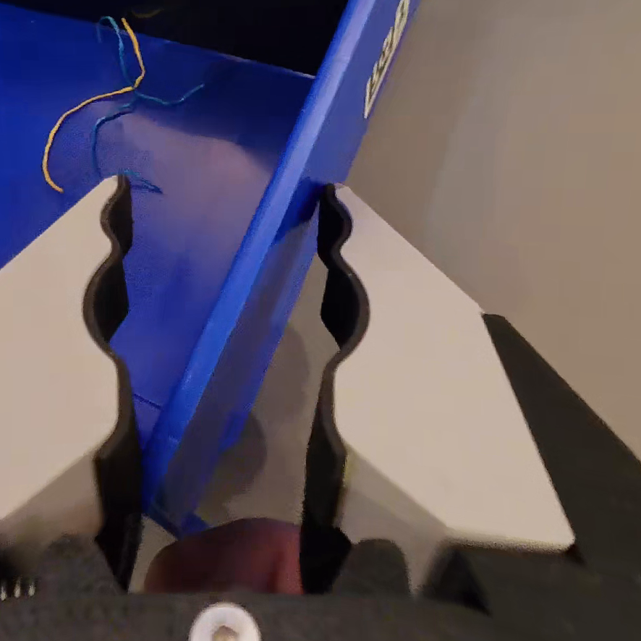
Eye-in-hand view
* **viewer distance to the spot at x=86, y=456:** 2.7 inches
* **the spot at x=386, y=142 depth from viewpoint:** 8.0 inches
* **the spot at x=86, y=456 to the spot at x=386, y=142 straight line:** 6.5 inches
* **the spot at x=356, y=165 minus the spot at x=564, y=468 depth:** 4.9 inches
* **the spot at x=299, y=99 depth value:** 8.0 inches
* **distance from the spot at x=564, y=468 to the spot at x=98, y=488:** 2.2 inches
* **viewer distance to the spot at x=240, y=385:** 5.6 inches
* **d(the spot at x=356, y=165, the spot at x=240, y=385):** 3.8 inches
